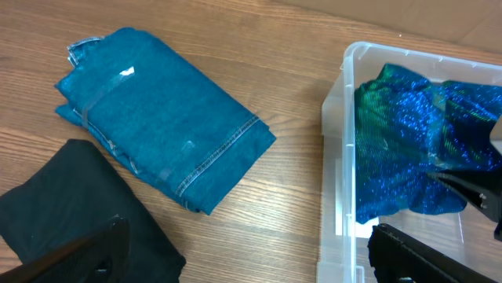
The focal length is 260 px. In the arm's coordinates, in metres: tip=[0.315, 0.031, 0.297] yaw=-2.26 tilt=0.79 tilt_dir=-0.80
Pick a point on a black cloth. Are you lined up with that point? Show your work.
Black cloth: pixel (75, 193)
Going straight down, the gripper lands at: (226, 230)
Error right in the image ≈ -0.200 m
Error up in the image ≈ 0.041 m
Image right, in the arm's axes = (cos(yaw), sin(yaw)) = (cos(-2.26), sin(-2.26)) = (-0.636, -0.772)
Image up, in the arm's axes = (-sin(yaw), cos(yaw)) = (0.772, -0.636)
Move = error right × image right + error up × image up = -0.200 × (-0.636, -0.772) + 0.041 × (0.772, -0.636) = (0.159, 0.128) m
Target = tip + move = (0.315, 0.031) + (0.159, 0.128) = (0.474, 0.159) m
Distance to move = √(0.159² + 0.128²) = 0.204 m
Lined up (within 0.02 m)? 0.204 ≥ 0.02, so no
